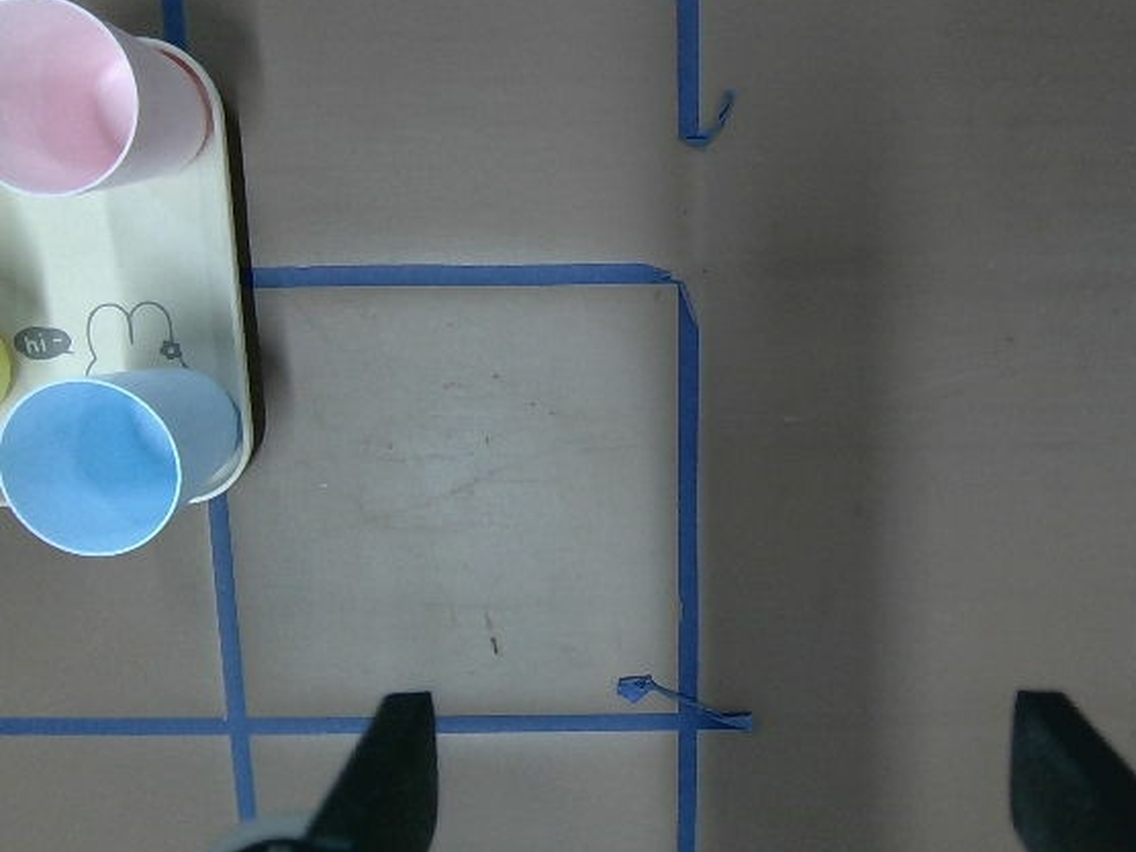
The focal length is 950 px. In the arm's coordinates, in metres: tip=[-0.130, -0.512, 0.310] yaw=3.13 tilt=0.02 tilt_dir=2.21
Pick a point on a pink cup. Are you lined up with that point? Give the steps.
Pink cup: pixel (70, 90)
Where the gripper would land: (679, 400)
Offset right in the picture ≈ -0.278 m
Offset up in the picture ≈ 0.155 m
Picture right, in the arm's axes = (cos(yaw), sin(yaw)) = (cos(3.13), sin(3.13)) = (-1.000, 0.012)
Picture up, in the arm's axes = (-sin(yaw), cos(yaw)) = (-0.012, -1.000)
Move = offset right × picture right + offset up × picture up = -0.278 × (-1.000, 0.012) + 0.155 × (-0.012, -1.000) = (0.276, -0.158) m
New position = tip + move = (-0.130, -0.512) + (0.276, -0.158) = (0.146, -0.670) m
Distance to move = √(0.276² + (-0.158)²) = 0.318 m
Lined up (within 0.02 m)? 0.318 ≥ 0.02, so no
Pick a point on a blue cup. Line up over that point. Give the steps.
Blue cup: pixel (105, 460)
Where the gripper would land: (679, 400)
Offset right in the picture ≈ -0.274 m
Offset up in the picture ≈ -0.018 m
Picture right, in the arm's axes = (cos(yaw), sin(yaw)) = (cos(3.13), sin(3.13)) = (-1.000, 0.012)
Picture up, in the arm's axes = (-sin(yaw), cos(yaw)) = (-0.012, -1.000)
Move = offset right × picture right + offset up × picture up = -0.274 × (-1.000, 0.012) + (-0.018) × (-0.012, -1.000) = (0.274, 0.015) m
New position = tip + move = (-0.130, -0.512) + (0.274, 0.015) = (0.144, -0.497) m
Distance to move = √(0.274² + 0.015²) = 0.274 m
Lined up already (within 0.02 m)? 0.274 ≥ 0.02, so no
